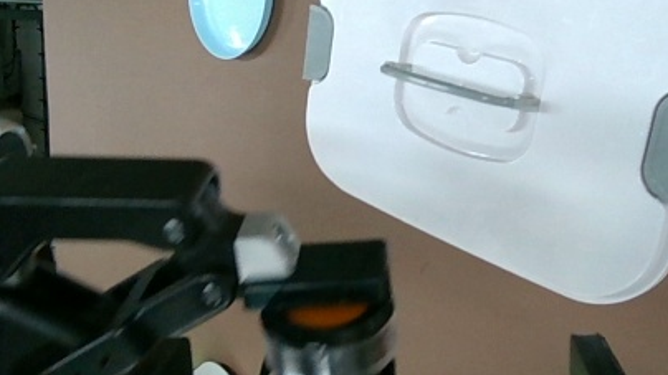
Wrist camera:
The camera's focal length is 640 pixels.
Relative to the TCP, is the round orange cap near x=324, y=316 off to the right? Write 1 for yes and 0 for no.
0
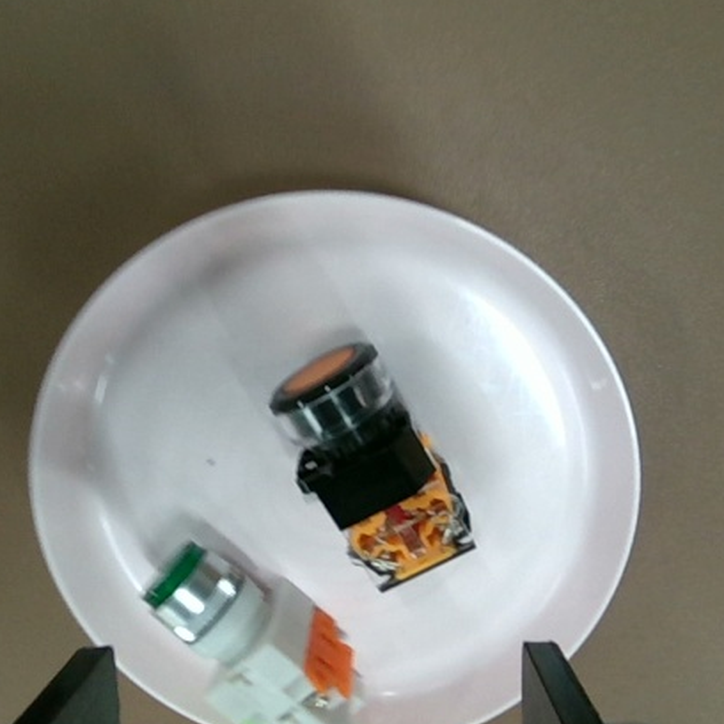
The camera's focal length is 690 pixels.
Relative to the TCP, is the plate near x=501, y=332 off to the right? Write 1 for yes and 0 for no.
1
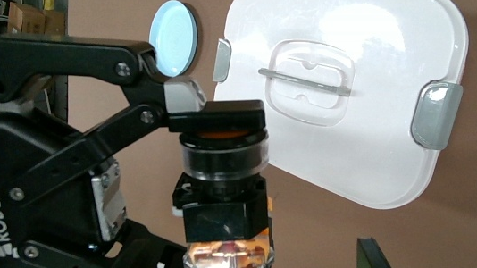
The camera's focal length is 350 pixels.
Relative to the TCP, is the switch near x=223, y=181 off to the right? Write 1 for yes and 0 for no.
0
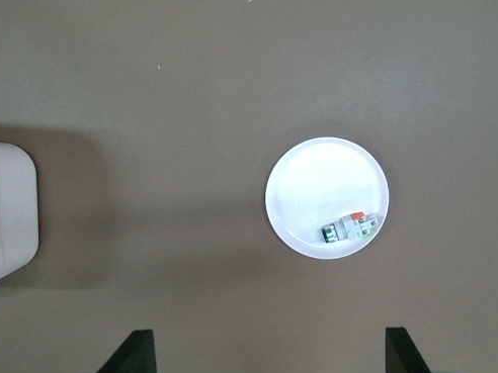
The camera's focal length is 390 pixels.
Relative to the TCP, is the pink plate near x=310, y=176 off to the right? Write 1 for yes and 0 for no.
1
